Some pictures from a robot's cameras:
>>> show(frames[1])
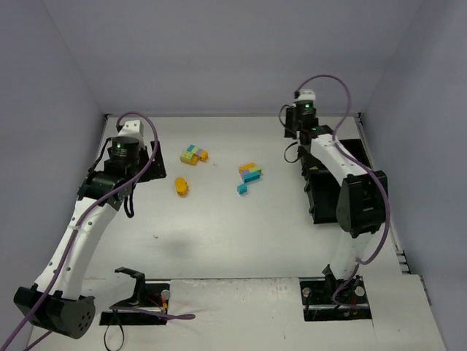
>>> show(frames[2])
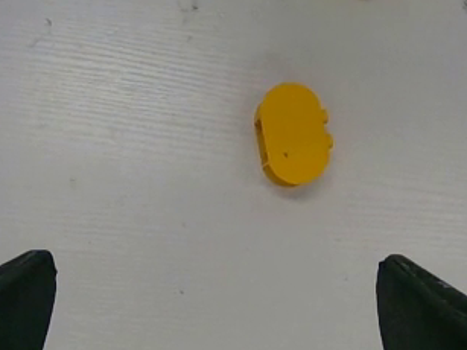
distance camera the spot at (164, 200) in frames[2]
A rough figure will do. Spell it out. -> Fifteen inches.
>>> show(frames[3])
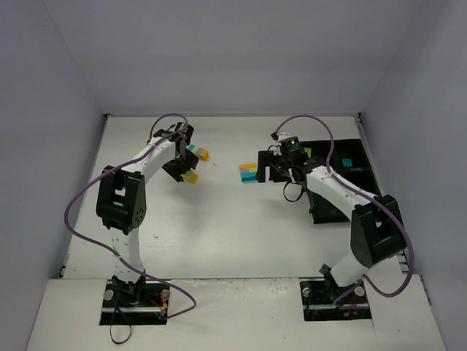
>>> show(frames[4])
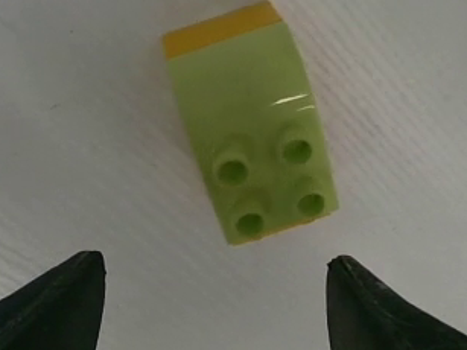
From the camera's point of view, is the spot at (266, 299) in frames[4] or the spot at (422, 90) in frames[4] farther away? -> The spot at (266, 299) in frames[4].
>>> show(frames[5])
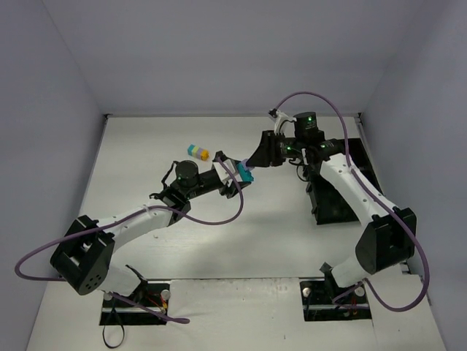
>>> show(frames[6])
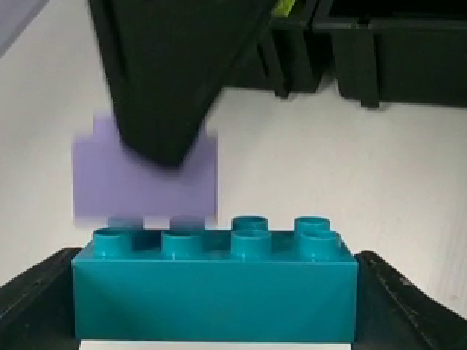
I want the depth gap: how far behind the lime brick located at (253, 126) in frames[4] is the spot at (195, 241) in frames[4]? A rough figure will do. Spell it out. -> Two inches.
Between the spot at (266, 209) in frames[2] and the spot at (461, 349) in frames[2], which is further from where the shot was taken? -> The spot at (266, 209) in frames[2].
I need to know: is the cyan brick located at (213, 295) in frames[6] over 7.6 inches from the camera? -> No.
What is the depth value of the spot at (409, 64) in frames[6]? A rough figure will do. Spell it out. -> Sixteen inches.
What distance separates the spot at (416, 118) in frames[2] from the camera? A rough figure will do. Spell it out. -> Sixteen inches.
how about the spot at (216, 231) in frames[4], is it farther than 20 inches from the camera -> No.
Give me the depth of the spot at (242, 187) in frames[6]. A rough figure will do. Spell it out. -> Seventeen inches.
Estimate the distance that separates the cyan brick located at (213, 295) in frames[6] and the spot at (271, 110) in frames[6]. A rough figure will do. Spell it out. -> Fourteen inches.
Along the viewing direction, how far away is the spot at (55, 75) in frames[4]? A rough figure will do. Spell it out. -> Six inches.
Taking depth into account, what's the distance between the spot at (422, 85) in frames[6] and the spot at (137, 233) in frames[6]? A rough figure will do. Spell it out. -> Thirteen inches.
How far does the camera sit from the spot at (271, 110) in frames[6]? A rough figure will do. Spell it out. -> Eighteen inches.
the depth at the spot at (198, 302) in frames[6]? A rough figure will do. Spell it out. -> Five inches.
